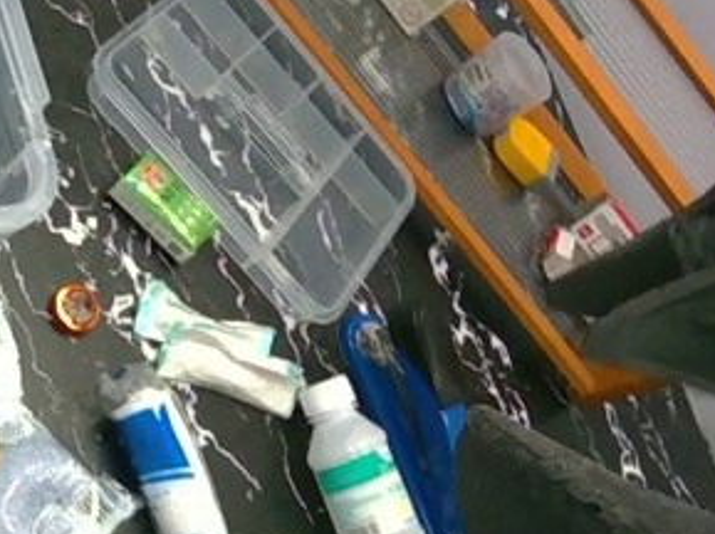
Depth estimate for pixel (13, 50), please. Use cm. Round it. Answer: 36 centimetres
Does pixel (112, 169) lie beyond 120 centimetres of the camera? Write 1 for yes and 0 for no. Answer: 0
Estimate the distance from the camera to pixel (189, 352). Use cm. Round it. Answer: 51 centimetres
Which sits in front relative to the camera, pixel (132, 184) or pixel (463, 119)? Answer: pixel (132, 184)
